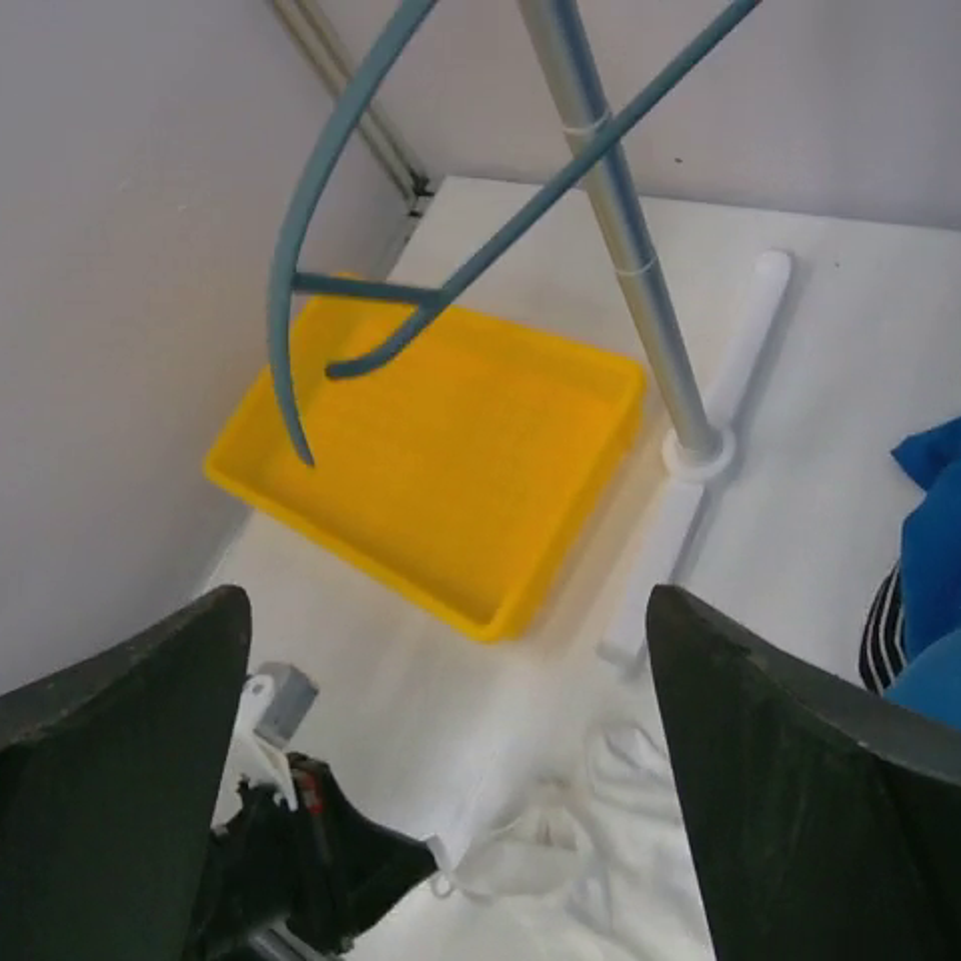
How far sideways must you move the gripper to be aligned with the rack pole near (x=641, y=271), in cm? Leave out the unit. Count left as positive. -9.4
Please estimate how far the rack pole near (x=641, y=271) lies ahead of the gripper tips along its pointing axis. I need it in cm. Leave out the unit. 26.2
